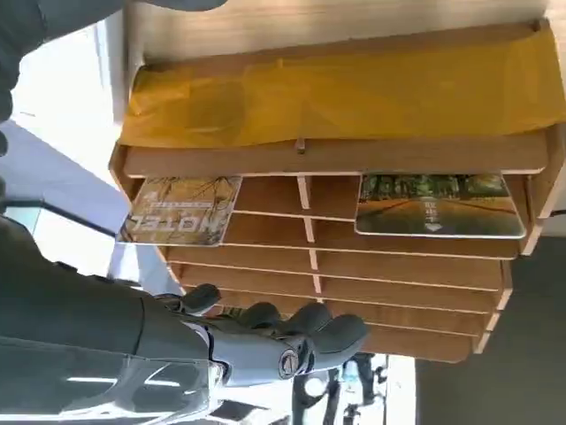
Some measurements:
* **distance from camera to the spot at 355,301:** 9.6 in
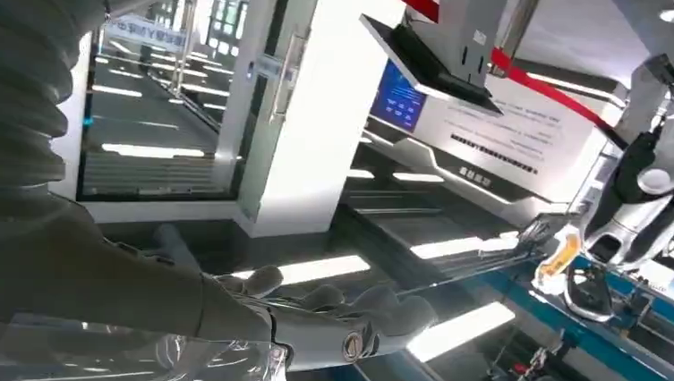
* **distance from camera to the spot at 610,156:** 256.0 in
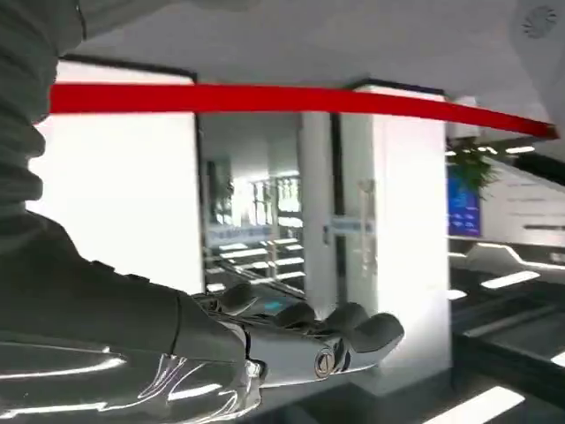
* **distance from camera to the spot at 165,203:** 112.7 in
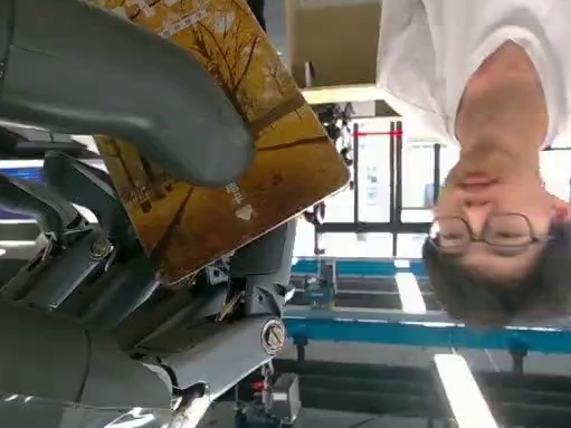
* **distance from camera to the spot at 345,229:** 317.7 in
